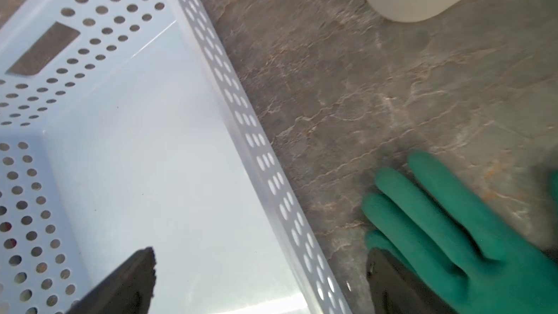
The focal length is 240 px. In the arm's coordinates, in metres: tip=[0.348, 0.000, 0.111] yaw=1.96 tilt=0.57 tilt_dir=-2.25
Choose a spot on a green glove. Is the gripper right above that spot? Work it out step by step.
Green glove: at (491, 273)
Going straight down, the gripper lands at: (294, 204)
Offset right in the image: about 0.114 m
Offset up in the image: about -0.022 m
Image right, in the arm's axes = (cos(yaw), sin(yaw)) = (cos(1.96), sin(1.96)) = (-0.379, 0.925)
Image up, in the arm's axes = (-sin(yaw), cos(yaw)) = (-0.925, -0.379)
Move = offset right * image right + offset up * image up = 0.114 * (-0.379, 0.925) + (-0.022) * (-0.925, -0.379) = (-0.023, 0.114) m
New position = tip + move = (0.348, 0.000) + (-0.023, 0.114) = (0.325, 0.114) m
Distance to move = sqrt((-0.023)^2 + 0.114^2) = 0.116 m
Lined up (within 0.02 m)? 0.116 >= 0.02, so no
